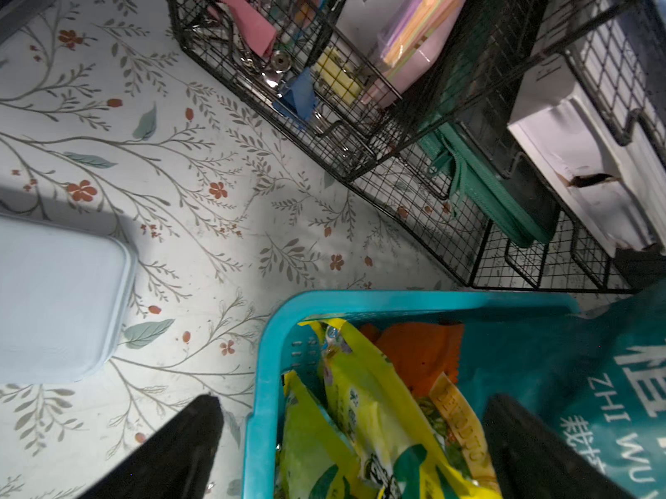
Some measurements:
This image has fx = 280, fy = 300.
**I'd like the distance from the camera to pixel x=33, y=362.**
18 cm

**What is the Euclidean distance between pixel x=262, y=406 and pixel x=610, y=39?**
32 cm

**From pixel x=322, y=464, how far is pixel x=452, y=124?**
23 cm

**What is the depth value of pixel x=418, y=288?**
34 cm

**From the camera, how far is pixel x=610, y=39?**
18 cm

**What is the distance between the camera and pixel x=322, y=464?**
17 cm

